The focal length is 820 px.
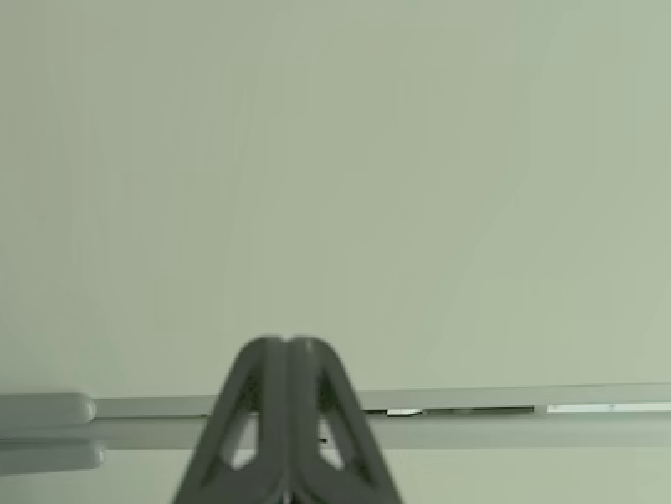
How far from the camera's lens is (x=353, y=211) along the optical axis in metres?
0.78

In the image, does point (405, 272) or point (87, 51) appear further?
point (405, 272)

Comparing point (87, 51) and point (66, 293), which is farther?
point (66, 293)

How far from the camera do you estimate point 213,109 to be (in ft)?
2.40

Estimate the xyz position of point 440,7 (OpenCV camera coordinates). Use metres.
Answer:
(0.086, -0.199, 0.696)

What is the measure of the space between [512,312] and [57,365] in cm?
48.3

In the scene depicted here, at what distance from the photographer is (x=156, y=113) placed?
0.73m

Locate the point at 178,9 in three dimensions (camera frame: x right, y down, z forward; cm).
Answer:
(-13.0, -20.2, 69.0)

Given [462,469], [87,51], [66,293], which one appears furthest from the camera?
[462,469]

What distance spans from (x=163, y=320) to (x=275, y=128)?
0.24 meters

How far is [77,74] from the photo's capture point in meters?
0.71

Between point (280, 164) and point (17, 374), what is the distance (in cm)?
38.0

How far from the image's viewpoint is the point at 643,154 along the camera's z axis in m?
0.76

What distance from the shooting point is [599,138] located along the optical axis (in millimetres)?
753

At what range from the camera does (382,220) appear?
790mm

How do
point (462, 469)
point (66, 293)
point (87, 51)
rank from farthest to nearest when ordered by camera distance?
point (462, 469), point (66, 293), point (87, 51)

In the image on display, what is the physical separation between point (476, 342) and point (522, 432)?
14.0 cm

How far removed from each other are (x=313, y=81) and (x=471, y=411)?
1.390ft

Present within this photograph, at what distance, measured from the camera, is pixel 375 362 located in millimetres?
870

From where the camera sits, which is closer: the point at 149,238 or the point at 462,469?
the point at 149,238

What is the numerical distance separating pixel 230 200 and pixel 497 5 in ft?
0.94

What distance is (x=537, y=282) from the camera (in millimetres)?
828

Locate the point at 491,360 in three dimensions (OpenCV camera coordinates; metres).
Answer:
(0.164, 0.115, 0.873)
